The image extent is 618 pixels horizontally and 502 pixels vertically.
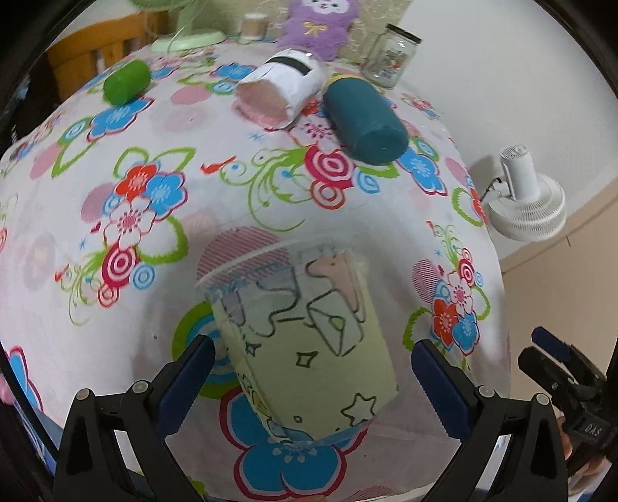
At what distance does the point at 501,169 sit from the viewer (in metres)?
0.58

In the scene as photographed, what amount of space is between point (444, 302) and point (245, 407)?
0.552 feet

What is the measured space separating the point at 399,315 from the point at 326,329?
9.5cm

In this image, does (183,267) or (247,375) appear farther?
(183,267)

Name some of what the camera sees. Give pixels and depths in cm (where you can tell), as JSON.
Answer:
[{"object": "clear plastic cup", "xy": [305, 343]}, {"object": "white roll", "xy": [282, 87], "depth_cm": 15.1}, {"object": "teal cylinder", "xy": [365, 123], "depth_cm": 17.6}, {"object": "flowered tablecloth", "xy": [239, 200], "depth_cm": 15.8}, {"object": "glass jar", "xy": [390, 56]}, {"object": "green cup", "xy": [125, 82]}]

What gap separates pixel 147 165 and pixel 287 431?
20.6 cm

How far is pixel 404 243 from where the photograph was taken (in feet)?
0.61

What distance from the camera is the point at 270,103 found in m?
0.17

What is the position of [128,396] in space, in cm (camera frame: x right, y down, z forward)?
(-6.3, 4.4, 5.5)

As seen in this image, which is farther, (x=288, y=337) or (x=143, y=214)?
(x=143, y=214)

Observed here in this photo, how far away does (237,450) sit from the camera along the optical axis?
97 millimetres

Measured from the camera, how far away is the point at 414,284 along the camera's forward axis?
6.83 inches

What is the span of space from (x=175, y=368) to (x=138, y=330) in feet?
0.18

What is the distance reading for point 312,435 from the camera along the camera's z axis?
7.5 centimetres

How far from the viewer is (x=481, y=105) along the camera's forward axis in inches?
16.28

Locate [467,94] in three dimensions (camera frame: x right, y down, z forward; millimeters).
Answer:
(421, -473, 403)

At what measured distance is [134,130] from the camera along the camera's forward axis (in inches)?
6.16

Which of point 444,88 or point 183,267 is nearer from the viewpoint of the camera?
point 183,267
